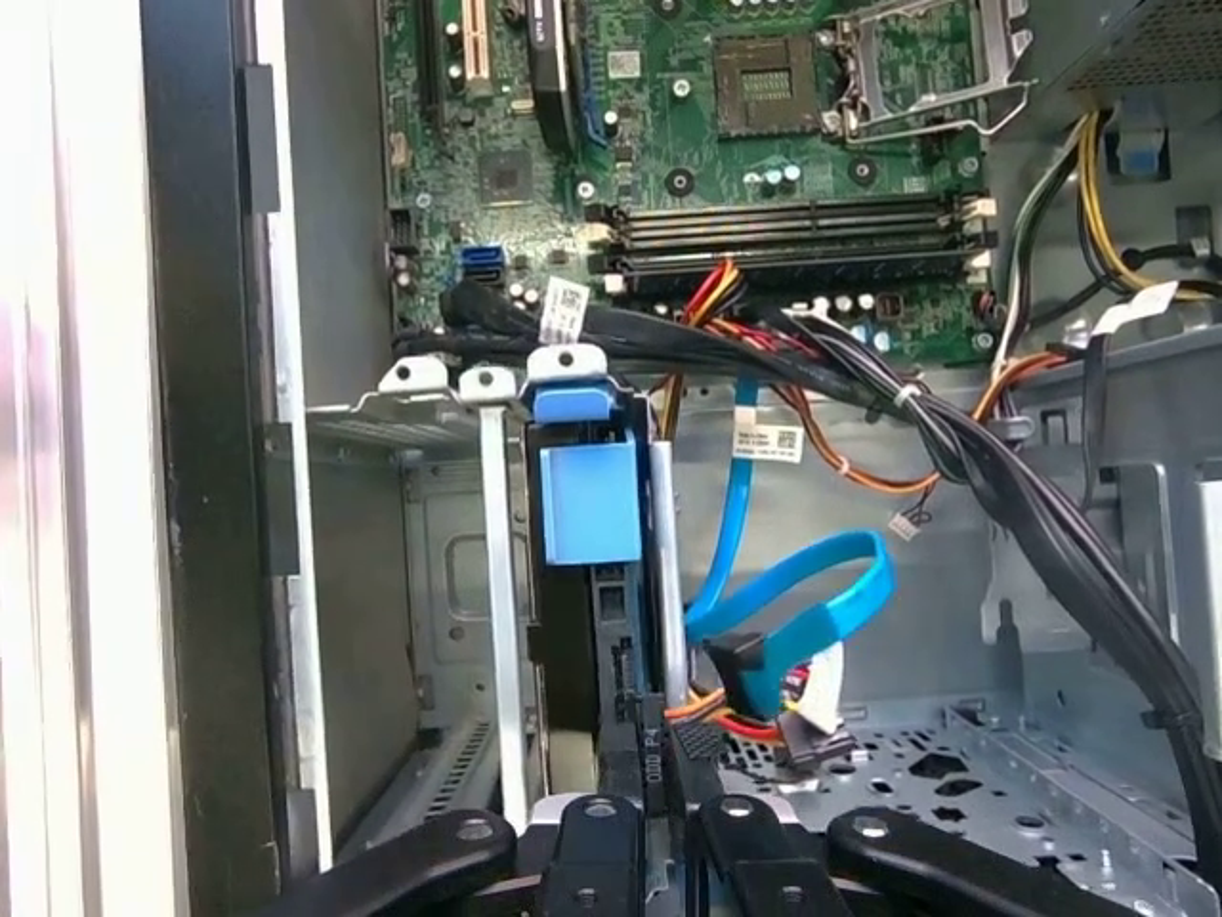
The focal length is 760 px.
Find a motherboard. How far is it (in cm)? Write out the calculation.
Pixel: (617, 148)
Opposite edges: (388, 182), (984, 182)
Size in pixels = 984 - 388 = 596 px
Real size: about 24.4 cm
Distance from the camera = focal length * real size / size in pixels = 760 * 24.4 / 596 = 31.1 cm
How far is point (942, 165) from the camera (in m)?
0.31
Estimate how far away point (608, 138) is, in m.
0.31
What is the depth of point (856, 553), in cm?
19.9
